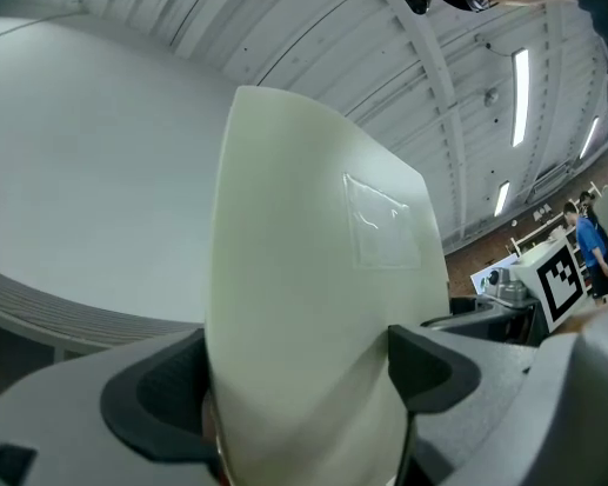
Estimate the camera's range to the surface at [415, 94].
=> 122.0 cm.
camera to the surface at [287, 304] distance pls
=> 10.7 cm.
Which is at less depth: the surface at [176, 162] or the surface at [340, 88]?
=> The surface at [176, 162].
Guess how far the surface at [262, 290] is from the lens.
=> 10.3 cm.
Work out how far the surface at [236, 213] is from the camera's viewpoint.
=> 10.6 cm.
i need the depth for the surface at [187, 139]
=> 52.4 cm.
